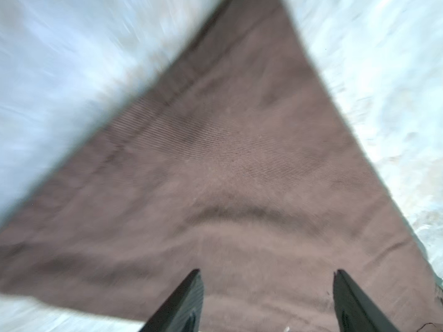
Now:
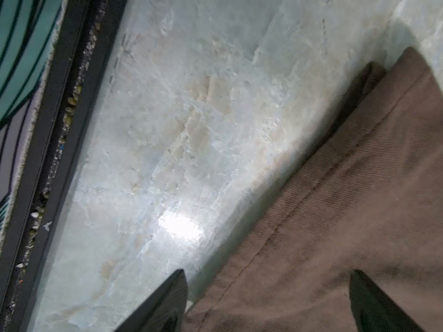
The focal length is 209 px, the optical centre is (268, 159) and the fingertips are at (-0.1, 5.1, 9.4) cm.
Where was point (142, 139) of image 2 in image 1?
out of view
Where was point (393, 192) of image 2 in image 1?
[252, 125]
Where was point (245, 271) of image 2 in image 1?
[78, 194]
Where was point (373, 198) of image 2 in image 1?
[229, 125]
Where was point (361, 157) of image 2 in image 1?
[216, 76]
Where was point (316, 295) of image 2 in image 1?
[177, 231]
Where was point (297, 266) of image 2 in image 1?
[148, 192]
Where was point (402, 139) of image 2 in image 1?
[261, 69]
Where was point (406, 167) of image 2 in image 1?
[265, 102]
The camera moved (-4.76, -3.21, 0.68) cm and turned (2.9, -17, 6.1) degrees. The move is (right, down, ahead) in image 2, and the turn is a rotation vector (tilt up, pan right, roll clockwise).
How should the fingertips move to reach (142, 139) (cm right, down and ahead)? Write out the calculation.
In image 1: out of view, so can't triangulate
Estimated depth ≈ 11.1 cm
Right of the camera = (x - centre x) * depth / focal length = (142 - 268) * 11.1 / 209 = -6.7 cm
Down from the camera = (y - centre y) * depth / focal length = (139 - 159) * 11.1 / 209 = -1.1 cm
From the fingertips = (right, down, depth) - fingertips = (-6.7, -1.1, 11.1) - (-0.1, 5.1, 9.4) = (-6.6, -6.2, 1.7) cm
Between the fingers? no
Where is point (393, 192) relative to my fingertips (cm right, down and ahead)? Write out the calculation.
In image 1: (252, 125)
Lens distortion: small
Without the rotation = (252, 125) rotated by (-2.9, 17, -6.1) degrees = (312, 134)
Parallax in x = 312 - 393 = -81 px
Pixels from centre = 312 - 268 = 44 px
Depth = (focal length * move right - pixels from centre * move ahead) / parallax = (209 * (-4.76) - 44 * 0.68) / (-81) = (-994.84 - 29.92) / (-81) = -1024.76 / (-81) = 12.7 cm
Right of the camera = (x - centre x) * depth / focal length = (393 - 268) * 12.7 / 209 = 7.6 cm
Down from the camera = (y - centre y) * depth / focal length = (192 - 159) * 12.7 / 209 = 2.0 cm
From the fingertips = (right, down, depth) - fingertips = (7.6, 2.0, 12.7) - (-0.1, 5.1, 9.4) = (7.7, -3.1, 3.3) cm
Between the fingers? no
